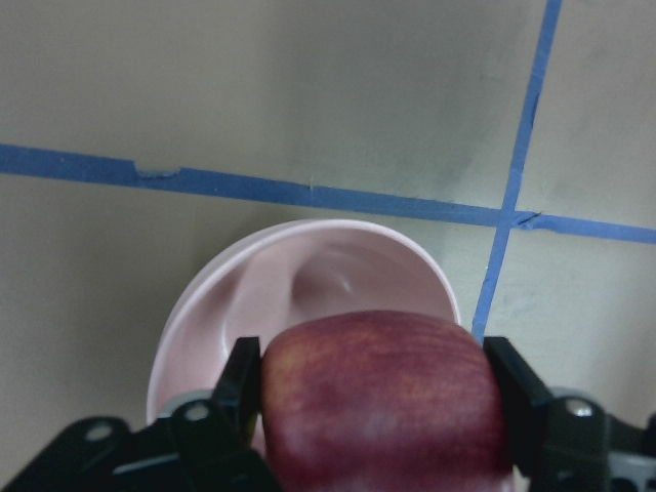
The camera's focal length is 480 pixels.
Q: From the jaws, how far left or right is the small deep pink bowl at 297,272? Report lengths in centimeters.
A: 3.0 to the left
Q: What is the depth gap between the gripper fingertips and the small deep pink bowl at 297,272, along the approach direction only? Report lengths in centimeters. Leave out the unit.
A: 6.3
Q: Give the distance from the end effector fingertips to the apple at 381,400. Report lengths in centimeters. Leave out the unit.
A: 4.1
